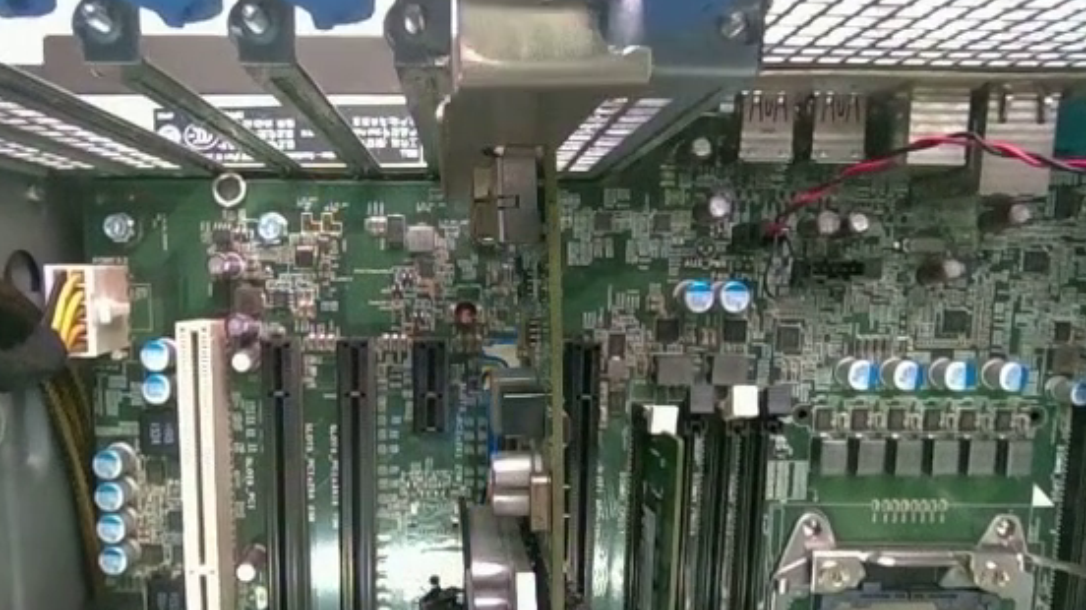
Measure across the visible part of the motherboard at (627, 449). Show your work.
True size ≈ 27.3 cm
Endpoints: (98, 414), (1065, 478)
Size in pixels = √((1065 − 98)² + (478 − 414)²) = 969 px
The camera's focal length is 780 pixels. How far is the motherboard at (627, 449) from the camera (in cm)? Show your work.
Depth = focal length × true size ÷ size in pixels = 780 × 27.3 ÷ 969 = 22.0 cm
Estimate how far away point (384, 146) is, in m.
0.174
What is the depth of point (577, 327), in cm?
21.2
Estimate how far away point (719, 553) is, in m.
0.218
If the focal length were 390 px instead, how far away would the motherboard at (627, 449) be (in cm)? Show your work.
Depth = focal length × true size ÷ size in pixels = 390 × 27.3 ÷ 969 = 11.0 cm
